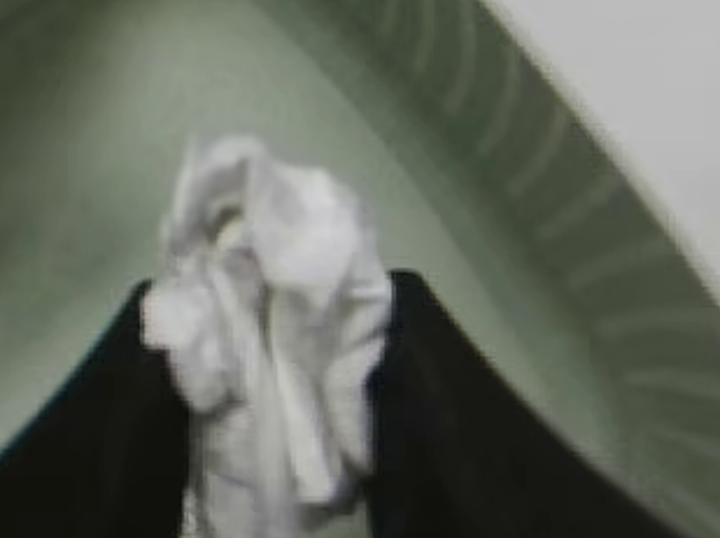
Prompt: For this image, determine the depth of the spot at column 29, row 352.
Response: 291 millimetres

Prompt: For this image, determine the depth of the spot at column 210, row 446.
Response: 115 millimetres

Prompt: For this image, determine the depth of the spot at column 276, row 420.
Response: 114 millimetres

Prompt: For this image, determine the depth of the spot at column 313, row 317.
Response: 111 millimetres

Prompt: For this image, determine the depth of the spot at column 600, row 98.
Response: 316 millimetres

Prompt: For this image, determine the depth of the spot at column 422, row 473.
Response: 99 millimetres

